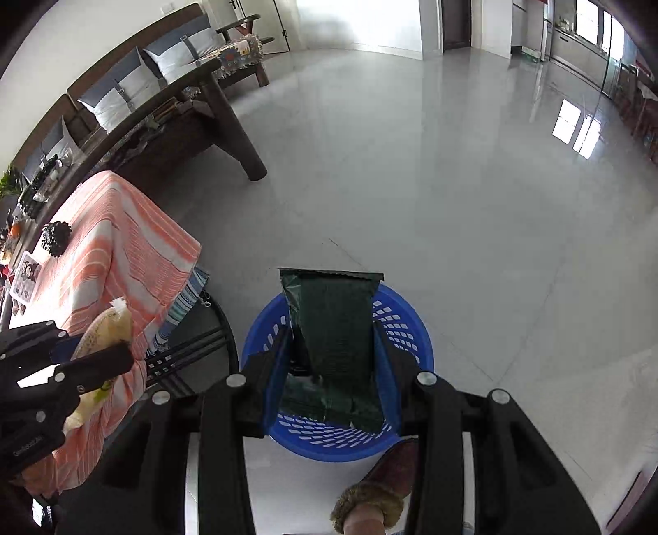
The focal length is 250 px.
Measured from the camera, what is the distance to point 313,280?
12.1 cm

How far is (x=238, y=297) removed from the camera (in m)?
0.666

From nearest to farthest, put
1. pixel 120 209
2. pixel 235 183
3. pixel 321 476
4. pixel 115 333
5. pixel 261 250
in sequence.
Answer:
pixel 115 333 → pixel 120 209 → pixel 321 476 → pixel 261 250 → pixel 235 183

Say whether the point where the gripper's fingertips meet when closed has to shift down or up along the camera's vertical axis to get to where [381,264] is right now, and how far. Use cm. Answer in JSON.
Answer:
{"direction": "up", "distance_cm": 5.8}

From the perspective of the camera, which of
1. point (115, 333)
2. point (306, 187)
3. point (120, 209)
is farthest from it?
point (306, 187)

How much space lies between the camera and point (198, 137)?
0.856m

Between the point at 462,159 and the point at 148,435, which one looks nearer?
the point at 148,435

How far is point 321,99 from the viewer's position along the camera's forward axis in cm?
116.8

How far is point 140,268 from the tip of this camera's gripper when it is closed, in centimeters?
35.1

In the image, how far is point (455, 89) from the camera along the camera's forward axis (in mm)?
1095

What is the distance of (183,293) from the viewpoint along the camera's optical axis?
508 mm

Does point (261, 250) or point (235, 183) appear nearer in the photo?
point (261, 250)

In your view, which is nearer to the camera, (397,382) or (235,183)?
(397,382)

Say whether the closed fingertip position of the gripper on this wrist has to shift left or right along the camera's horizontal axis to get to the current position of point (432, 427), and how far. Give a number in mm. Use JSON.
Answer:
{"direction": "right", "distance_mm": 27}

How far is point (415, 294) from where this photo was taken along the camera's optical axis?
0.590 metres

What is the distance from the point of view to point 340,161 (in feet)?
2.828

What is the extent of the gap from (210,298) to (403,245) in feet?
1.789

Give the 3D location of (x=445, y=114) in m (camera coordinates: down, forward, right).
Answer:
(-0.760, 0.952, 0.563)

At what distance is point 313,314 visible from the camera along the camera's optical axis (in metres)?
0.116

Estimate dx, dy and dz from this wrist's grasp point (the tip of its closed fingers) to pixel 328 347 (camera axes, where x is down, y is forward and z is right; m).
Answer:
(-0.002, -0.017, -0.001)

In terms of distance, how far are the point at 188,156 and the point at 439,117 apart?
1139 millimetres

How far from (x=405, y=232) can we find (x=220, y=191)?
71.0cm

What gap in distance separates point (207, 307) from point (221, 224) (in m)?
0.323

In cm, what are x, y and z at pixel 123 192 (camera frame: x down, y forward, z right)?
(-12.1, 27.6, -31.2)

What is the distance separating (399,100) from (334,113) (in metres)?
0.360

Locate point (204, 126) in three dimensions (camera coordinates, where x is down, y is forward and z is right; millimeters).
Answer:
(-606, 830, -515)

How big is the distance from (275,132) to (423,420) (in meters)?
1.254
